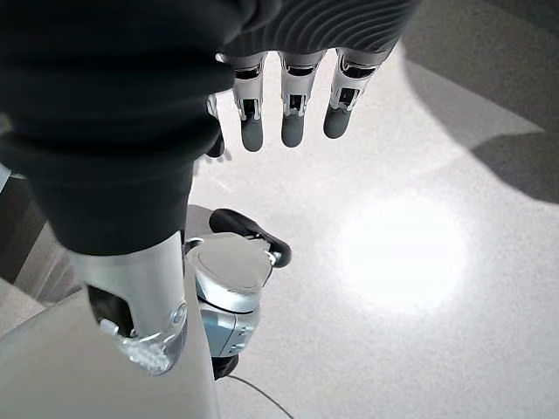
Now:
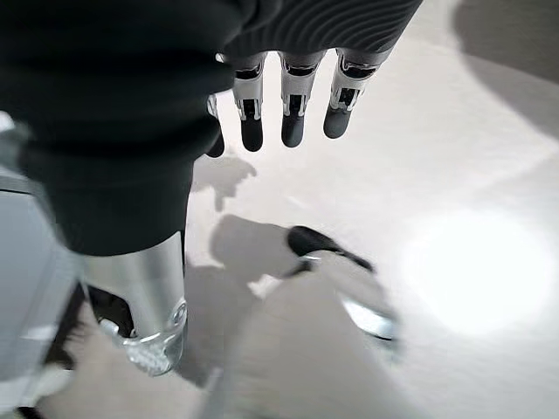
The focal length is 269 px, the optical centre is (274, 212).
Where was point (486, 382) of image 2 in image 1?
[384, 352]
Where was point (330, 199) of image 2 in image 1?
[258, 183]
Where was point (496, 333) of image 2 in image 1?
[395, 308]
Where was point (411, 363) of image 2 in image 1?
[323, 337]
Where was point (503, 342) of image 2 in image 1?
[400, 316]
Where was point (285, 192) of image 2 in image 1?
[213, 173]
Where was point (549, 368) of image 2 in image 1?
[436, 339]
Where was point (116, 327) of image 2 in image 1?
on the gripper
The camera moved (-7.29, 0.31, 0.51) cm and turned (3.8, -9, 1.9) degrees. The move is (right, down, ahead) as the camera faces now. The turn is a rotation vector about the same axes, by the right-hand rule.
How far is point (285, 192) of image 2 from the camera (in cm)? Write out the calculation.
Match in image 1: (213, 173)
Lens distortion: small
Without the rotation = (213, 173) rotated by (-3.8, 9, -1.9) degrees = (256, 193)
Parallax in x = 256 - 285 = -29 px
Pixels from centre = 256 - 274 = -18 px
Depth = (focal length × move right - pixels from centre × move ahead) / parallax = (269 × (-7.29) - (-18) × 0.51) / (-29) = (-1961.01 - (-9.18)) / (-29) = -1951.83 / (-29) = 67.3 cm
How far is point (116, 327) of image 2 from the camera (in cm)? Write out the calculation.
Match in image 1: it moves with the camera, so can't triangulate
Depth ≈ 6.7 cm
